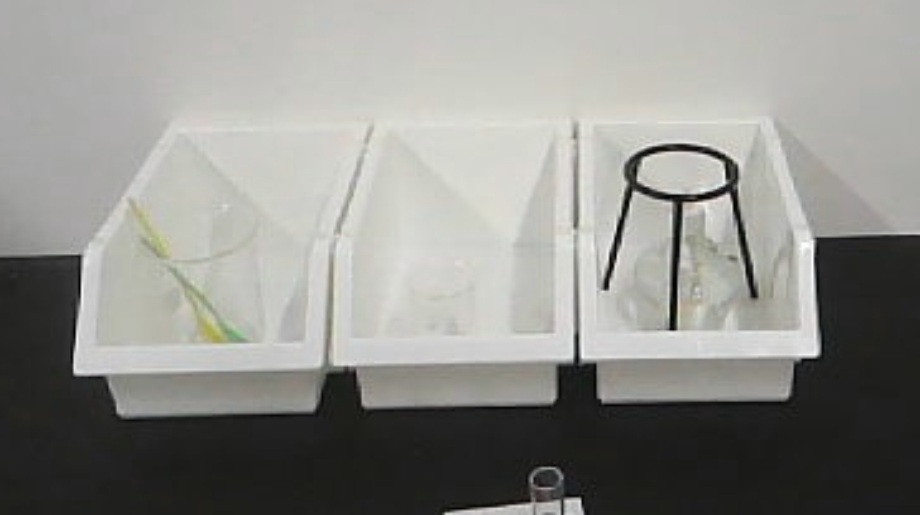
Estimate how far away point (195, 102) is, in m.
0.965
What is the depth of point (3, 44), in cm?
94.4
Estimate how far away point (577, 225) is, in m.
0.836
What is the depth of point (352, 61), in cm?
95.0
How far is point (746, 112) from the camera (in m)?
0.979
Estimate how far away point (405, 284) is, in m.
0.966
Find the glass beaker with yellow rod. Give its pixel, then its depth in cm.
(211, 258), 98.1 cm
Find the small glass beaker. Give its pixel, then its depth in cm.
(443, 289), 94.6 cm
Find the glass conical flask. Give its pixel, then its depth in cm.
(708, 296), 91.6 cm
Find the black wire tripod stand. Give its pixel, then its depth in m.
(729, 188), 0.987 m
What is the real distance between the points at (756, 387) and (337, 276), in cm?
28.5
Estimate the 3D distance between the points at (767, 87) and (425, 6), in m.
0.271
